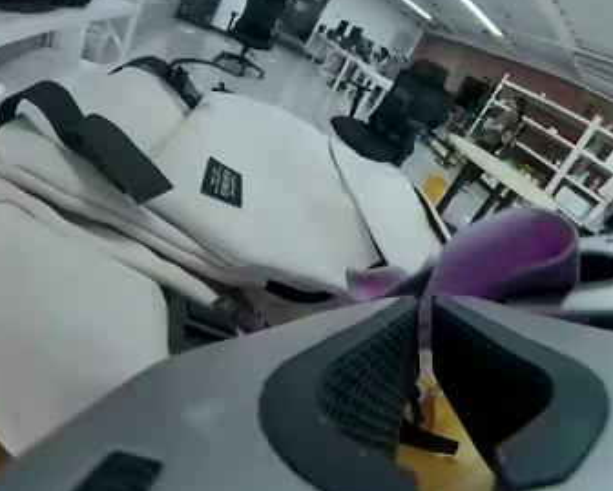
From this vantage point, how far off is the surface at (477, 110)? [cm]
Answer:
347
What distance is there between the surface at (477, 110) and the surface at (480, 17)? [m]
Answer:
1.65
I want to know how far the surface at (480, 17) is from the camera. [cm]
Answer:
278
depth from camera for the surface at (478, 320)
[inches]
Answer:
3
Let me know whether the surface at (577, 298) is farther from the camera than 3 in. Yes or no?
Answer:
yes
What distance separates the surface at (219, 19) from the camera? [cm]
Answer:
396
